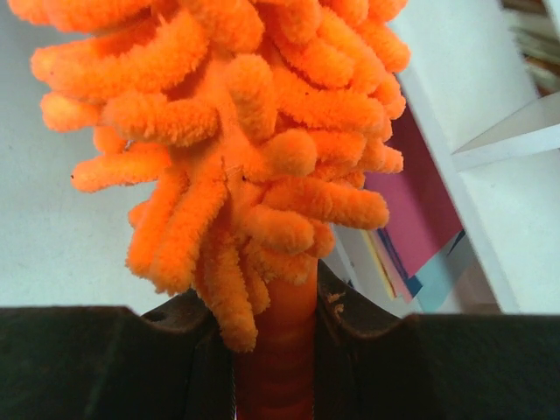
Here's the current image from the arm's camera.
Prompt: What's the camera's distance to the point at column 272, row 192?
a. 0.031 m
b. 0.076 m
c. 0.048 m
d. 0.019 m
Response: b

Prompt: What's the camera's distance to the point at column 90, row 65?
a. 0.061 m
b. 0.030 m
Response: a

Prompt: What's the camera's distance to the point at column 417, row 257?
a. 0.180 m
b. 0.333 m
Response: b

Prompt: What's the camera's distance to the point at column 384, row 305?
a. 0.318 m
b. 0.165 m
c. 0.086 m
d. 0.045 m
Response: a

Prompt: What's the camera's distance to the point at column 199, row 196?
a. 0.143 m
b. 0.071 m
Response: b

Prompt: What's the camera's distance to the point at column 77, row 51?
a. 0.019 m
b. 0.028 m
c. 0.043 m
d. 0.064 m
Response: d

